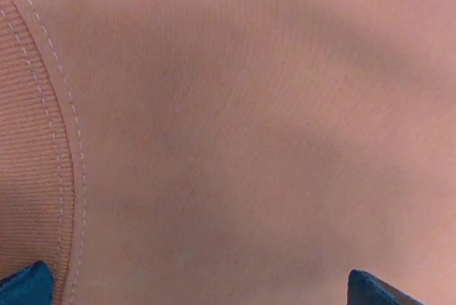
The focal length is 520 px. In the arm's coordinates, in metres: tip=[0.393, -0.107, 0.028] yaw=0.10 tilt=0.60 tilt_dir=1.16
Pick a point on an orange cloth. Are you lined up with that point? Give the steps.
Orange cloth: pixel (210, 104)
Where the gripper would land, going straight down: (181, 257)
Offset right in the image ~ 0.009 m
Offset up in the image ~ 0.047 m
Image right, in the arm's axes = (cos(yaw), sin(yaw)) = (cos(0.10), sin(0.10)) = (0.995, 0.100)
Image up, in the arm's axes = (-sin(yaw), cos(yaw)) = (-0.100, 0.995)
Move = offset right * image right + offset up * image up = 0.009 * (0.995, 0.100) + 0.047 * (-0.100, 0.995) = (0.004, 0.048) m
Goal = tip + move = (0.393, -0.107) + (0.004, 0.048) = (0.397, -0.059) m
Distance to move = sqrt(0.004**2 + 0.048**2) = 0.048 m
Lined up (within 0.02 m)? 0.048 >= 0.02, so no
